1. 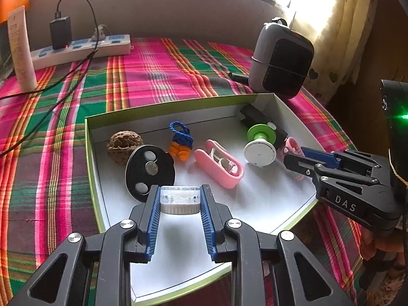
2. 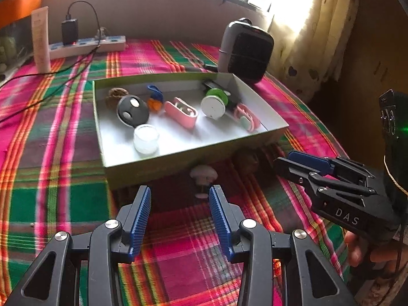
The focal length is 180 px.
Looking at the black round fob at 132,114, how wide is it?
4.2 cm

